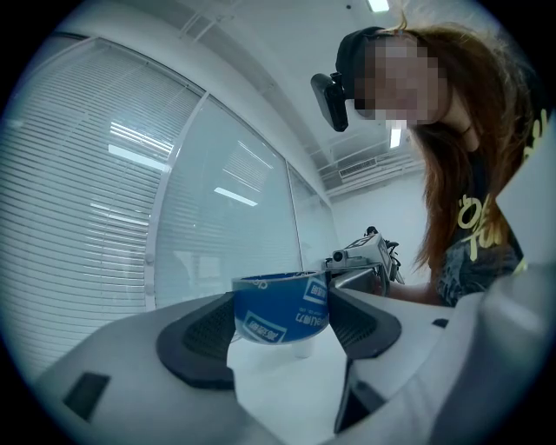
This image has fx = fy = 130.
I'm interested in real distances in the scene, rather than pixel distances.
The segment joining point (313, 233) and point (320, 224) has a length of 1.4 feet.
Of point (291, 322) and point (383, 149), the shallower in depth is point (291, 322).
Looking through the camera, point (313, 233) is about 5.3 feet away.
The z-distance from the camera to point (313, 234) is 5.3 feet.
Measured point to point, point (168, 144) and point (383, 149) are 12.6 feet apart.
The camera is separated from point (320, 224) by 6.6 feet.
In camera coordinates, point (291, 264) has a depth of 3.3 feet.
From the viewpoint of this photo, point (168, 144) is 1.4 feet away.
